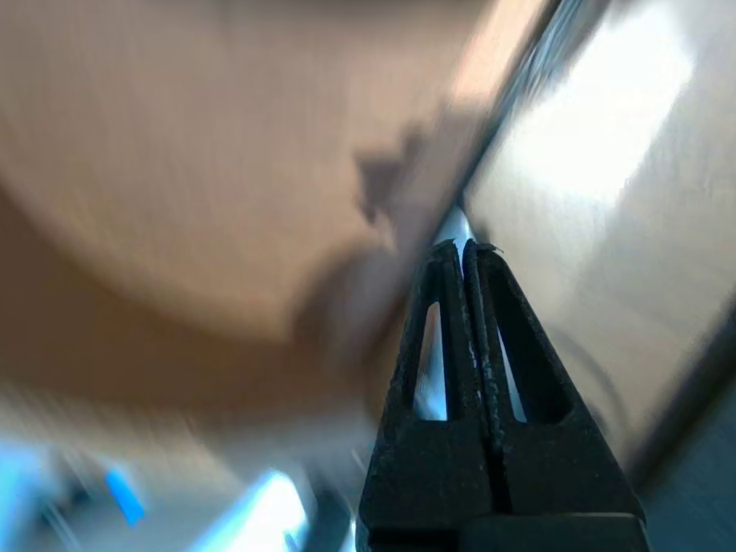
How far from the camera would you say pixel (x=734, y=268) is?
0.605m
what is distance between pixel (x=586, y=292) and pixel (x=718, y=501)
0.279m
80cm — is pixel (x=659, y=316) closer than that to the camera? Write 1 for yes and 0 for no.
1
